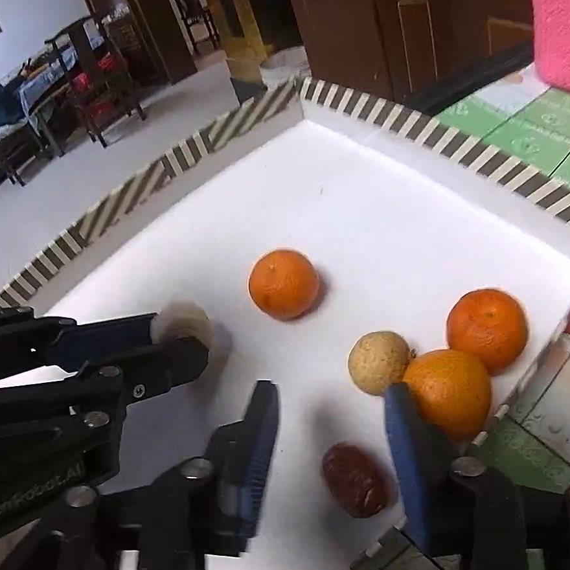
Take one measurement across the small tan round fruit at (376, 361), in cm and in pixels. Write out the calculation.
True size: about 2.4 cm
Edge pixels: (352, 379), (405, 341)
Size in the image = sqrt((405 - 352)^2 + (379 - 341)^2) = 65 px
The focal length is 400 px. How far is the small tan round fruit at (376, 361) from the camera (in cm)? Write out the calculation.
Depth = focal length * true size / size in the image = 400 * 2.4 / 65 = 14.8 cm
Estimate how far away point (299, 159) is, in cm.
24.6
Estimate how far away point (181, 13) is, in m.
3.288
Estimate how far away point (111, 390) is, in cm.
10.5
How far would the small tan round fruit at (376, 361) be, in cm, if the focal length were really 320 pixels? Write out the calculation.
Depth = focal length * true size / size in the image = 320 * 2.4 / 65 = 11.8 cm
